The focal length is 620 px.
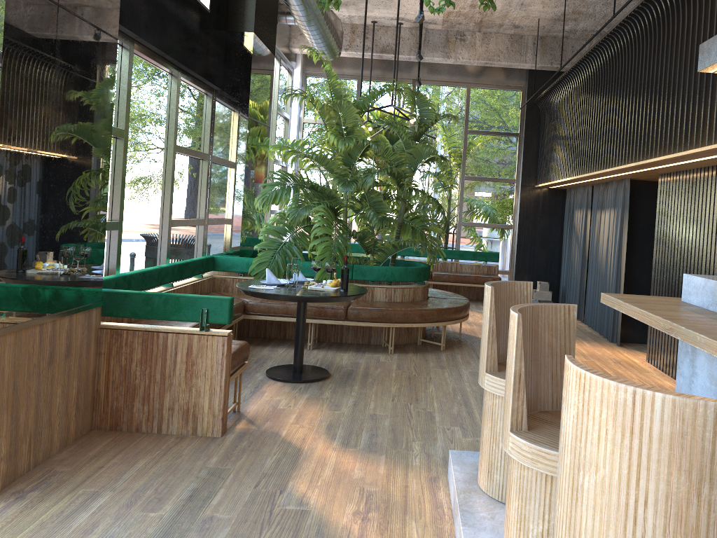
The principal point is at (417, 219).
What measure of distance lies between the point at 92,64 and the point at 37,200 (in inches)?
35.2

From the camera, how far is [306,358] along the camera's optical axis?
5881 millimetres

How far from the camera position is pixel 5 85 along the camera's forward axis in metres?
2.79

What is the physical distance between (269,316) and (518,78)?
6.66 meters

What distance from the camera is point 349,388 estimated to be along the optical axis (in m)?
4.99

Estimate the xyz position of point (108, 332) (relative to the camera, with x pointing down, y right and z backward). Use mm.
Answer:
(685, -1869, -3764)

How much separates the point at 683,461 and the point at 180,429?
3.34 metres

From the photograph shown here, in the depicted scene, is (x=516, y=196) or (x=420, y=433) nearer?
(x=420, y=433)

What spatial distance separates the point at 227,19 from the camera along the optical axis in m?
6.72

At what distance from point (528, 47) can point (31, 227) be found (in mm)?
8465

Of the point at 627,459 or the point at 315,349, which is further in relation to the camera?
the point at 315,349

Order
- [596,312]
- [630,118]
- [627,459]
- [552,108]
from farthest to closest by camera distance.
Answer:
1. [552,108]
2. [596,312]
3. [630,118]
4. [627,459]

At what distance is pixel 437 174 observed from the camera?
11006 millimetres

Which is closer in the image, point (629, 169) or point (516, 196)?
point (629, 169)

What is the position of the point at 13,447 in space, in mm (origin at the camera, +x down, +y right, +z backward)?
(1108, -1957, -3013)

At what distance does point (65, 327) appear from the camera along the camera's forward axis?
11.2ft

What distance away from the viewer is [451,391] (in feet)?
16.7

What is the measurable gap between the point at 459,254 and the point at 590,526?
9.54 metres

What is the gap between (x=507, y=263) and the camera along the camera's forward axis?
36.2ft

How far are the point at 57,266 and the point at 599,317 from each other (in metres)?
6.70

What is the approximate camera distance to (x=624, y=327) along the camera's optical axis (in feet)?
25.3

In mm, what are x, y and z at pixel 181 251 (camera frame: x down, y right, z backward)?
(326, -2369, -6220)

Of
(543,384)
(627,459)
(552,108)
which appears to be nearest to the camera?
(627,459)
